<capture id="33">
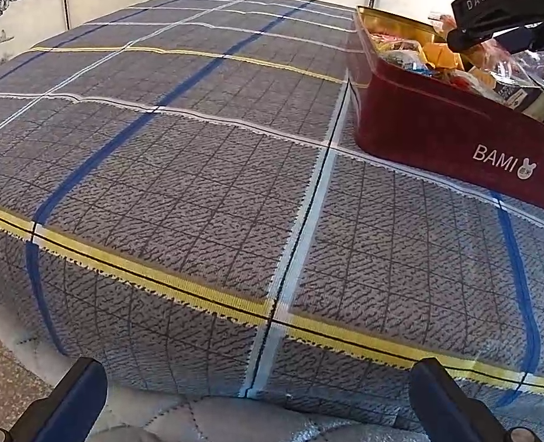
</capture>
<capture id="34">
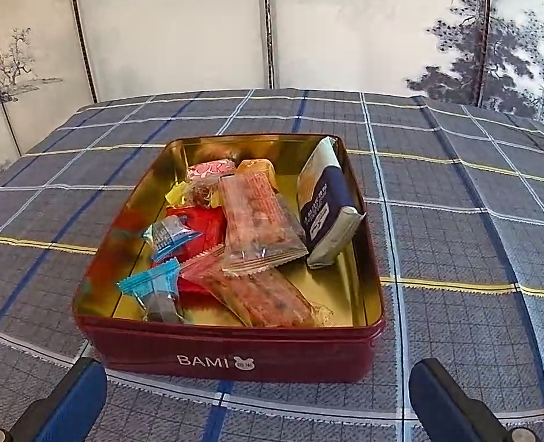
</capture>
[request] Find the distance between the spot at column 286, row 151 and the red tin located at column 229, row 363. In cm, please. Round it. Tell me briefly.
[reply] Somewhere around 24 centimeters.
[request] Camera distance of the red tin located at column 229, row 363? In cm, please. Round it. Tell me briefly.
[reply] Around 18 centimeters.
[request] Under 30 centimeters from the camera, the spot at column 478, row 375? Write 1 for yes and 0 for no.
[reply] 1
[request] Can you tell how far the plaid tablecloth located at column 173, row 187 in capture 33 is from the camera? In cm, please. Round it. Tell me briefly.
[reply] Depth: 15 centimeters.
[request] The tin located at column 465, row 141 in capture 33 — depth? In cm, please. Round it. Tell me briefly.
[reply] It's 17 centimeters away.
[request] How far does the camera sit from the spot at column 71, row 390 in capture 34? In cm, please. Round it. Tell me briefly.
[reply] Close to 7 centimeters.
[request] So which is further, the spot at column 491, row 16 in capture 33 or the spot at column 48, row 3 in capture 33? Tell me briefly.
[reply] Looks like the spot at column 48, row 3 in capture 33.
